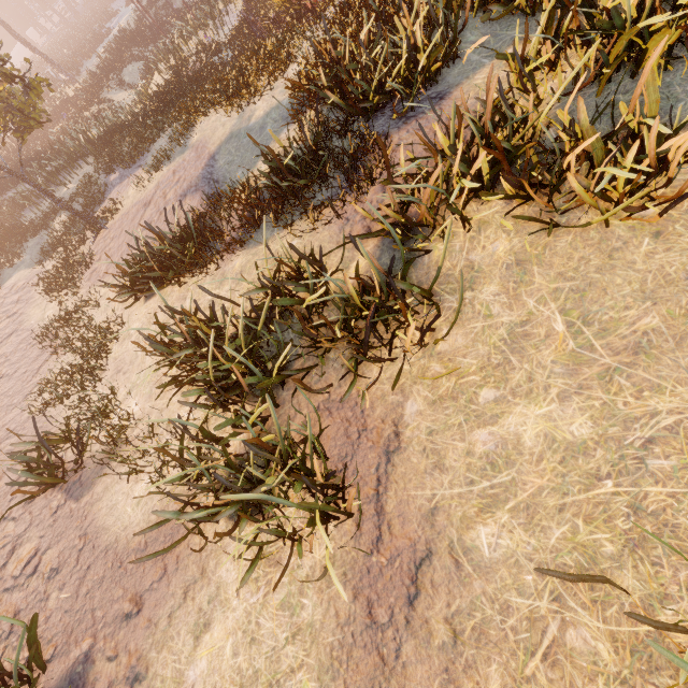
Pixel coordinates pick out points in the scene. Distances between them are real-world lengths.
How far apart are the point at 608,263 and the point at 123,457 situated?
741 cm

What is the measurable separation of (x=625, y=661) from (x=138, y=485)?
6027 mm

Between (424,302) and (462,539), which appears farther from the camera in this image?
(424,302)

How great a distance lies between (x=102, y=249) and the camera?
11281 mm

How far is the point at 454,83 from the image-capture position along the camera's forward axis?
5926 millimetres

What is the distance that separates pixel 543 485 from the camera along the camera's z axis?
3.08m

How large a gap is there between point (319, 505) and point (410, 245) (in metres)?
3.63

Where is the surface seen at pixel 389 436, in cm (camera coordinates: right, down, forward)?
(53, 107, 397)

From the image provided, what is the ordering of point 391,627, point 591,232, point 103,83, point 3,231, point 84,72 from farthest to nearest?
point 84,72
point 103,83
point 3,231
point 591,232
point 391,627

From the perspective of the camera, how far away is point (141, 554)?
4668mm

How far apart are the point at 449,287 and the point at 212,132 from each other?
10107 mm

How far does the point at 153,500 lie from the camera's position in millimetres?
5133

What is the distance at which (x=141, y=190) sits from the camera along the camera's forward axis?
11719 millimetres

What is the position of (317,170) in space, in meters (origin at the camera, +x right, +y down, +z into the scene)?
(-0.48, -3.13, 6.21)

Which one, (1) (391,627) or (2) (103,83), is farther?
(2) (103,83)

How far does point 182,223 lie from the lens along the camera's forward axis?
9.14m

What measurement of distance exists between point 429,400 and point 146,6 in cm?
4844

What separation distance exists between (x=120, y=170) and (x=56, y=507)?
1335cm

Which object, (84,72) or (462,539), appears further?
(84,72)

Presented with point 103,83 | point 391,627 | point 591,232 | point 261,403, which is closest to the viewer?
point 391,627

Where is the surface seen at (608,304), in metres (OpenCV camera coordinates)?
(2.64, -0.39, 3.43)

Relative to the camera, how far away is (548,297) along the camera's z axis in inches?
148

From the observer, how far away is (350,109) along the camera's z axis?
22.0 feet
